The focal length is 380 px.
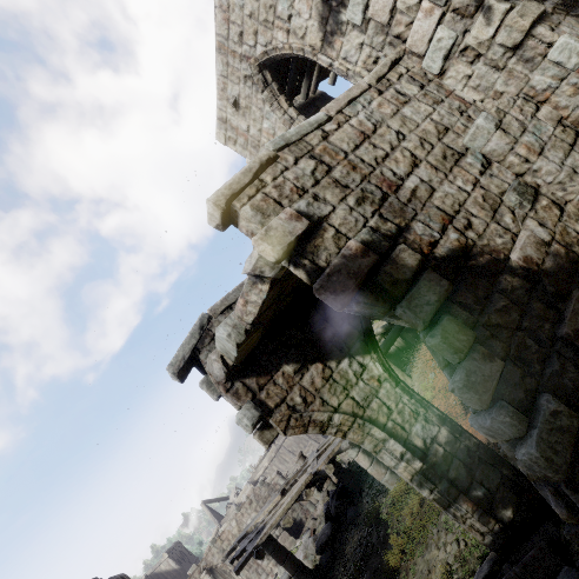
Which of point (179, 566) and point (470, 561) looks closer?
point (470, 561)

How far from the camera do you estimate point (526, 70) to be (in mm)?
5621

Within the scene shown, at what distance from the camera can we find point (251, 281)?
5193 millimetres

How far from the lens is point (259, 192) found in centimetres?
457

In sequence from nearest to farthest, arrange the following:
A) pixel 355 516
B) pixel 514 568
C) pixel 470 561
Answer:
1. pixel 514 568
2. pixel 470 561
3. pixel 355 516

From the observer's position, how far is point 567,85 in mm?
5432

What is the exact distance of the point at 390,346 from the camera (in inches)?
862

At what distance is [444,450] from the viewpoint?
21.5 feet

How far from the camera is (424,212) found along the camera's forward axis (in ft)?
15.8

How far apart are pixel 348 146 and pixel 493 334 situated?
10.2 ft

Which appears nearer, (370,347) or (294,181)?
(294,181)

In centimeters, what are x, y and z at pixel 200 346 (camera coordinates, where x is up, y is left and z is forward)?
(-101, 158, 684)

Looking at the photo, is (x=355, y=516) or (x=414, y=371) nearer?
(x=355, y=516)

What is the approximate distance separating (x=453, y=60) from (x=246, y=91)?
17.3ft

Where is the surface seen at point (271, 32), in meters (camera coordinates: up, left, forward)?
(5.57, 0.39, 7.96)

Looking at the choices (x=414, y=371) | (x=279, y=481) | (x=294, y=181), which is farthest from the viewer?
(x=279, y=481)

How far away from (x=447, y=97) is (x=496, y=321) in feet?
14.0

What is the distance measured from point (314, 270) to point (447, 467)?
4623 millimetres

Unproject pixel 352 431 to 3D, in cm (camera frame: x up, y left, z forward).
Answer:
(-242, -109, 651)

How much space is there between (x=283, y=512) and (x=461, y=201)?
9562mm

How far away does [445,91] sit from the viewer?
6.34 metres

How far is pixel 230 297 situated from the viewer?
290 inches

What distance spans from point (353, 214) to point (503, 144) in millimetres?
2728
